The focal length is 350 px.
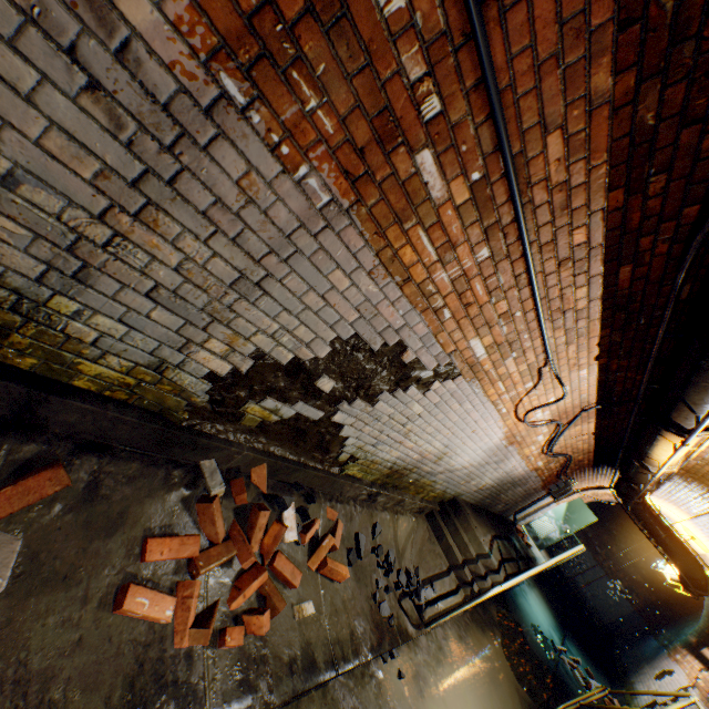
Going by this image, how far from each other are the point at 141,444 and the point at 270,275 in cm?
131

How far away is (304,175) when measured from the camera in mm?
1454

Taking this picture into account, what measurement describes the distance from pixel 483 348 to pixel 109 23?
2.75 meters

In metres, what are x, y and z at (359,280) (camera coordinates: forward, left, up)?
(1.96, -0.03, 0.41)

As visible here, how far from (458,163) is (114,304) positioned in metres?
1.67

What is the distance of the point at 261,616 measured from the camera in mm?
2355

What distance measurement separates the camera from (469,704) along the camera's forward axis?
435cm

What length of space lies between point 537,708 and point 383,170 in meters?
8.74

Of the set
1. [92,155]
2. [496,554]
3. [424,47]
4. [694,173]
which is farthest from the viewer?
[496,554]

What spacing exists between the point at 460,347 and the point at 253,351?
1610 millimetres

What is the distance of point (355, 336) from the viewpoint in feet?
7.44

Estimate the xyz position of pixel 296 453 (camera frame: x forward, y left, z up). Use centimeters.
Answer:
(307, 50, -86)

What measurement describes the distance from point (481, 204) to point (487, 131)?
0.36m

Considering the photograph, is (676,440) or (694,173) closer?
(694,173)

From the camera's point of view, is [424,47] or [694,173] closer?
[424,47]

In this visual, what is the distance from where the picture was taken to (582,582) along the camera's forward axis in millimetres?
16062

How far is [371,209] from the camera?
1.67m

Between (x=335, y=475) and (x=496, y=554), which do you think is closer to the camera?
(x=335, y=475)

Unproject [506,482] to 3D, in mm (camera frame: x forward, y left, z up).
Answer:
(6898, -2964, -2490)

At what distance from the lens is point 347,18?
1140mm

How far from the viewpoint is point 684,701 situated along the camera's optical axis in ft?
13.8

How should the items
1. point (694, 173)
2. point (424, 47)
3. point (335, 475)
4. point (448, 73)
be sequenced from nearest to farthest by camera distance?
point (424, 47), point (448, 73), point (694, 173), point (335, 475)

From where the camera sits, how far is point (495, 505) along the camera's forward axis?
27.0ft
